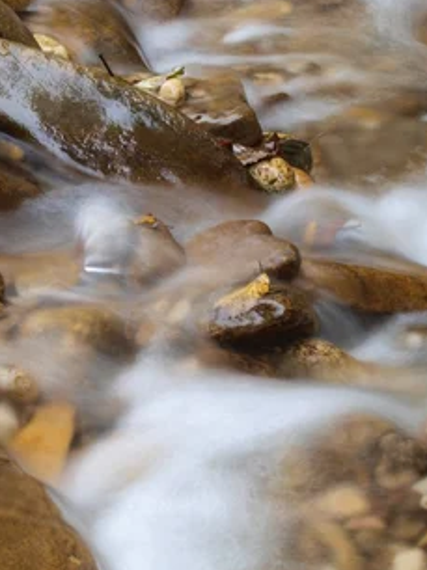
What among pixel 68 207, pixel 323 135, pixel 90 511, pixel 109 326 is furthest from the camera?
pixel 323 135

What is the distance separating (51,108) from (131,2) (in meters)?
2.32

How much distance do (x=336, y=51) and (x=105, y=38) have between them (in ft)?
4.47

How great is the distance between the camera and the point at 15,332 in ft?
13.1

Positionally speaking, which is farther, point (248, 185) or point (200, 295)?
point (248, 185)

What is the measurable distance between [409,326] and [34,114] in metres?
1.87

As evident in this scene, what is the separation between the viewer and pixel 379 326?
4400 mm

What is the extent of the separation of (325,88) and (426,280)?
2.04 meters

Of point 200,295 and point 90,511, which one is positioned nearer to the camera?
point 90,511

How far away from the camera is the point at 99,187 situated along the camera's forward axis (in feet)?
16.5

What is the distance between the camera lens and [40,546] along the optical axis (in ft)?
9.91

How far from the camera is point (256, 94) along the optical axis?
631cm

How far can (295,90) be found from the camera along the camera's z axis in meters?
6.35

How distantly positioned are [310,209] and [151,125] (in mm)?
789

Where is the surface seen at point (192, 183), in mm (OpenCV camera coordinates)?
(-89, -439, 5053)

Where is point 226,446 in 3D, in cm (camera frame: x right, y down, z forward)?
(4, 52, 372)

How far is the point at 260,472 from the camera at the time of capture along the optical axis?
3.60 meters

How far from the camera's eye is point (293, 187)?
17.4 ft

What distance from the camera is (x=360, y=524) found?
11.0 feet

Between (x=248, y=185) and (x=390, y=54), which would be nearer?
(x=248, y=185)

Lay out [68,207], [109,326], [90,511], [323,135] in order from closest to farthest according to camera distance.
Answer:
[90,511], [109,326], [68,207], [323,135]

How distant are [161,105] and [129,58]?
51.4 inches

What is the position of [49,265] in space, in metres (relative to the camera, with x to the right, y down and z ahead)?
(-0.64, -0.08, 4.53)
